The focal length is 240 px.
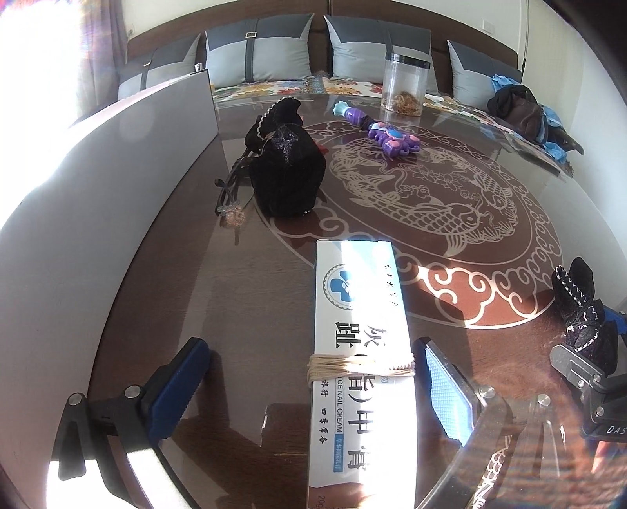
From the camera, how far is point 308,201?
16.1cm

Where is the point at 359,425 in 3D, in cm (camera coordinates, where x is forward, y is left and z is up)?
(7.2, -1.8, -5.4)

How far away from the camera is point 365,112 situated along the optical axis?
1.087ft

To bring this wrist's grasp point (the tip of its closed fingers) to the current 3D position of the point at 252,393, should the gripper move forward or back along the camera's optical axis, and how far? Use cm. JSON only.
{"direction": "back", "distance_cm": 3.0}

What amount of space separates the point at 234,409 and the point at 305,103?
45.8 cm

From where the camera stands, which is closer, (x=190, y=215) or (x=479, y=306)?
(x=479, y=306)

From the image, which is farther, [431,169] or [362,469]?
[431,169]

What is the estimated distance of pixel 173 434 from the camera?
0.085m

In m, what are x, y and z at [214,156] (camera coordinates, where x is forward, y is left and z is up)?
(0.238, 0.105, 0.131)

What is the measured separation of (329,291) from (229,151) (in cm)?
22.5

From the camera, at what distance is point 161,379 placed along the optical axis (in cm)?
7.1

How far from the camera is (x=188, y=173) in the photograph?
0.219 meters

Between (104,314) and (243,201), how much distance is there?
137 mm

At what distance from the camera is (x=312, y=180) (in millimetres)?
150

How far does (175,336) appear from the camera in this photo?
0.117 meters

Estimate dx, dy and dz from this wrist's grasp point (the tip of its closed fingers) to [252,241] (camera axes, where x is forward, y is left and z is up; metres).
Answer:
(0.026, 0.036, 0.054)

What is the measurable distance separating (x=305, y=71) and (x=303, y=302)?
1.182 m

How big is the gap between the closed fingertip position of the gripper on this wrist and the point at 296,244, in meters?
0.057

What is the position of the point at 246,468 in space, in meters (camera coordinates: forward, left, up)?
(0.079, 0.027, -0.088)

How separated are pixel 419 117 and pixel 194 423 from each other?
50.6 centimetres

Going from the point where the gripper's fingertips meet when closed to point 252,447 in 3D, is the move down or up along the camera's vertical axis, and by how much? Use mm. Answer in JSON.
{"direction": "down", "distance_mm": 44}

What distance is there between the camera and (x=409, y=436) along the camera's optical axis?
2.65 inches

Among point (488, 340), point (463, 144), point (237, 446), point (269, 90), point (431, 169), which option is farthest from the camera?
point (269, 90)

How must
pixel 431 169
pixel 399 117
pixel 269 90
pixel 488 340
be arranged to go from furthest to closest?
pixel 269 90
pixel 399 117
pixel 431 169
pixel 488 340

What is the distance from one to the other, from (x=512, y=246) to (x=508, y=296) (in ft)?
0.198

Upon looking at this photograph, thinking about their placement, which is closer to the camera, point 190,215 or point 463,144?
point 190,215

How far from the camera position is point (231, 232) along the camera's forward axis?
0.532 ft
